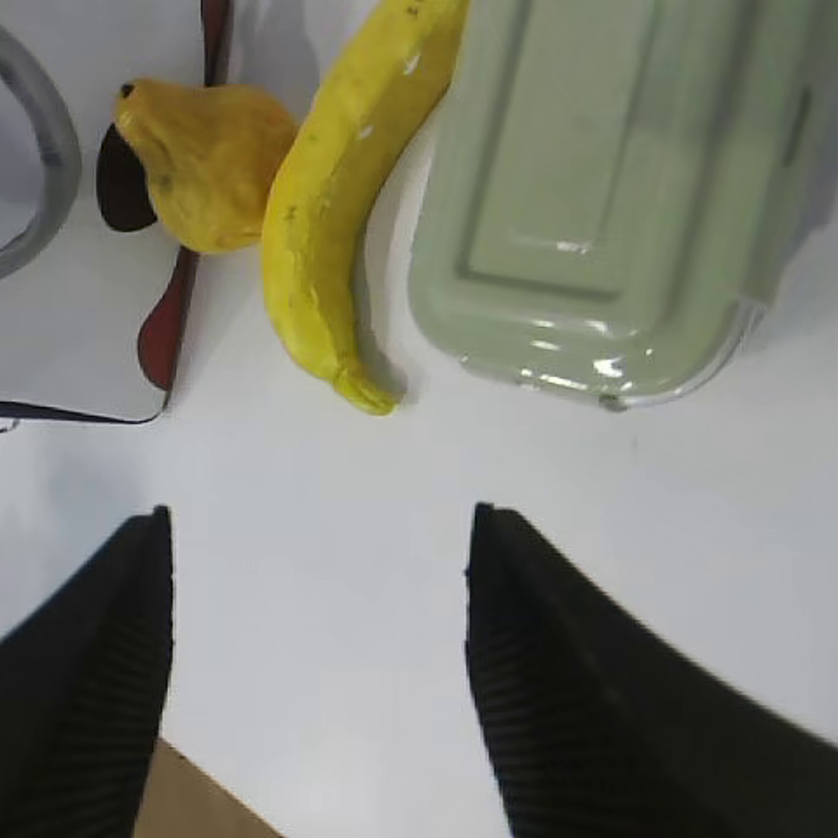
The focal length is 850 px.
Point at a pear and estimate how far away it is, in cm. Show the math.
Position in the image: (206, 161)
Endpoints: (199, 250), (208, 86)
Size in the image = √((208 - 199)² + (250 - 86)²) = 164 px
True size ≈ 7.0 cm
Depth = focal length · true size / size in the image = 850 · 7.0 / 164 = 36.3 cm
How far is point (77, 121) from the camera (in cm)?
39.3
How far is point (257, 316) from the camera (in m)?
0.408
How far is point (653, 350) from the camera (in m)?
0.214
